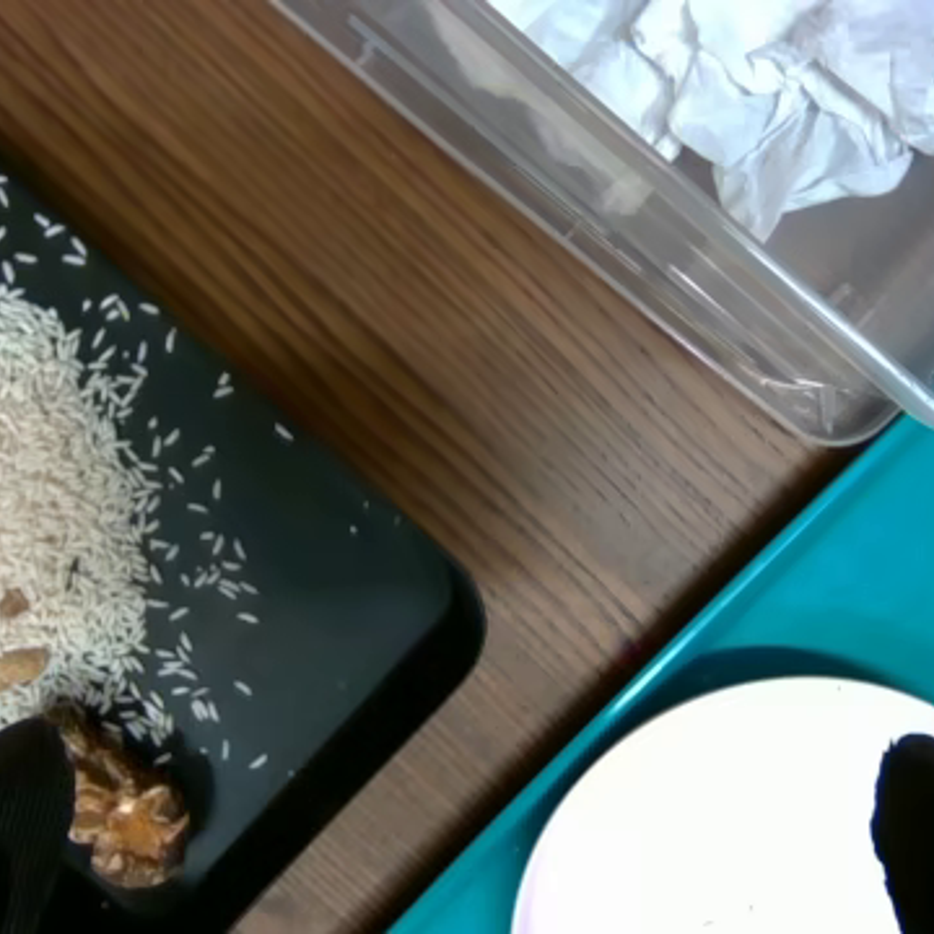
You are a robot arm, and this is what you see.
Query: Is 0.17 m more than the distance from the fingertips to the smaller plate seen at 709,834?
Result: no
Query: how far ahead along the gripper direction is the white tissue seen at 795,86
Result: approx. 0.18 m
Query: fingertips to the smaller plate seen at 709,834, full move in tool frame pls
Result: right by 0.08 m, down by 0.17 m, forward by 0.13 m
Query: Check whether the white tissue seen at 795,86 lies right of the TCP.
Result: yes
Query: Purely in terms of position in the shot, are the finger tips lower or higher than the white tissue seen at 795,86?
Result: lower
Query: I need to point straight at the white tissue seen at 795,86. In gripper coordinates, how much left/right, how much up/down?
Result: right by 0.09 m, up by 0.07 m
